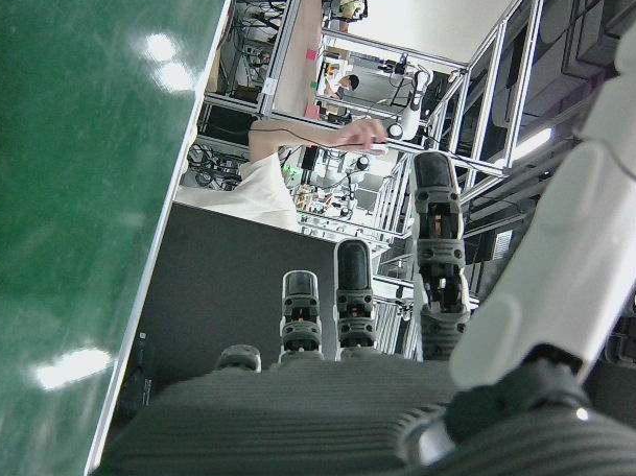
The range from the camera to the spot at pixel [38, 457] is 16.4 cm.
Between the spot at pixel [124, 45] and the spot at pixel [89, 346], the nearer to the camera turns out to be the spot at pixel [124, 45].
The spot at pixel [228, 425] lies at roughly 8.0 cm from the camera.
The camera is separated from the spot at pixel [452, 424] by 7.5 cm.
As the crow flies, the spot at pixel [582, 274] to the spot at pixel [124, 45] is 14.2 cm.
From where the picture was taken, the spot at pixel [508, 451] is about 6.0 cm away.
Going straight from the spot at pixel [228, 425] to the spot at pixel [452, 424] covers 3.6 cm.
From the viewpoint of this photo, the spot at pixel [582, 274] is 6.7 cm away.
